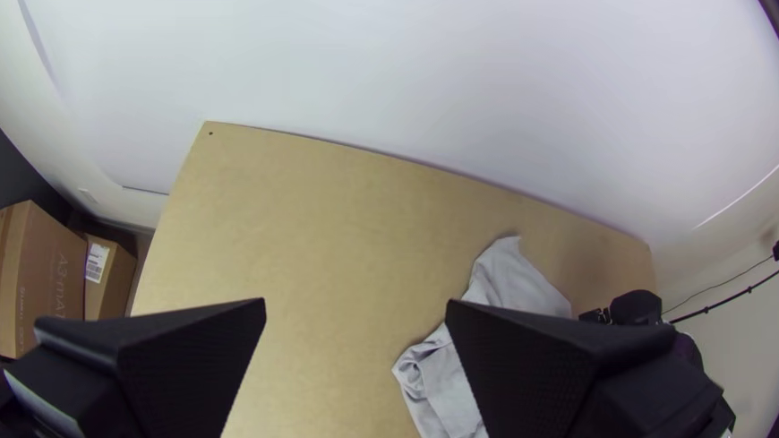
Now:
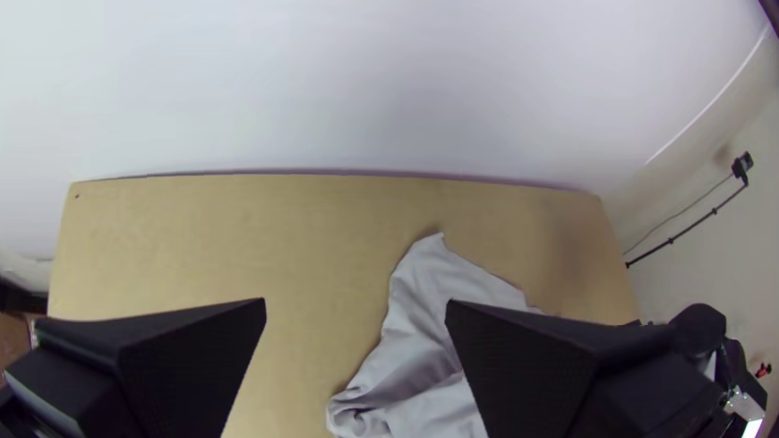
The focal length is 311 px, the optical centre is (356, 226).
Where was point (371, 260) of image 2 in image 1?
[460, 244]
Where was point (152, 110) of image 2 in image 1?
[312, 78]
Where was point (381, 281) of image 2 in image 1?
[465, 264]
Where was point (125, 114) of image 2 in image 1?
[286, 74]
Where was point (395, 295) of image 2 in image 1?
[477, 275]
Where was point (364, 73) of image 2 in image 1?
[489, 94]
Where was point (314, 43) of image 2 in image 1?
[459, 62]
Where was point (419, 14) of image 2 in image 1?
[538, 59]
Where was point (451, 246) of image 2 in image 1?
[523, 251]
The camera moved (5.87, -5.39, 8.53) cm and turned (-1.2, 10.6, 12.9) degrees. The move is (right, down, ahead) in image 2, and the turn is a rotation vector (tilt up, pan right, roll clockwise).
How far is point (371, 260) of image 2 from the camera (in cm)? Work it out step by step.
Same point in image 1: (460, 244)
Lens distortion: small
Corrected for the turn = (460, 244) rotated by (1.2, -10.6, -12.9) degrees = (400, 221)
Parallax in y = 221 - 260 = -39 px
Pixels from centre = 221 - 226 = -5 px
Depth = (focal length * move down - pixels from centre * move ahead) / parallax = (311 * (-5.39) - (-5) * 8.53) / (-39) = (-1676.29 - (-42.65)) / (-39) = -1633.64 / (-39) = 41.9 cm
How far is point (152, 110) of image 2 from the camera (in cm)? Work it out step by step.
Same point in image 1: (312, 78)
Lens distortion: too large to triangulate
Depth by eye ≈ 28.5 cm
